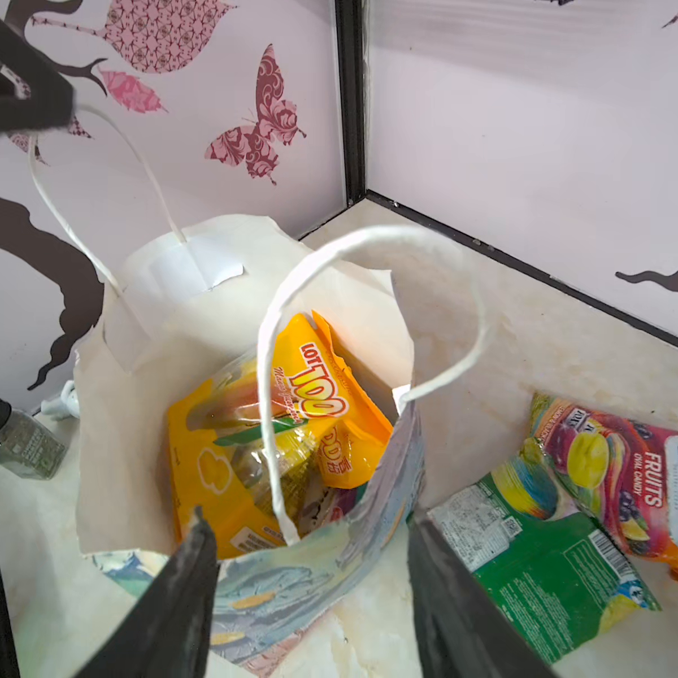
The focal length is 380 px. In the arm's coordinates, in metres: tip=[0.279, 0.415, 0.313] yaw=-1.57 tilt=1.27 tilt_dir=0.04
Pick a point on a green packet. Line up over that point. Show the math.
Green packet: at (540, 546)
Spot straight below the gripper: (353, 676)
Gap right in the picture ≈ 0.158 m
Gap up in the picture ≈ 0.067 m
Picture right, in the arm's axes = (cos(yaw), sin(yaw)) = (cos(-1.57), sin(-1.57)) = (0.001, -1.000)
Picture up, in the arm's axes = (-sin(yaw), cos(yaw)) = (1.000, 0.001)
Move = gap right × picture right + gap up × picture up = 0.158 × (0.001, -1.000) + 0.067 × (1.000, 0.001) = (0.067, -0.158) m
Goal = tip + move = (0.279, 0.415) + (0.067, -0.158) = (0.346, 0.257) m
Length of the move = √(0.067² + (-0.158)²) = 0.172 m
Lined up before the move (within 0.02 m)? 0.172 ≥ 0.02, so no
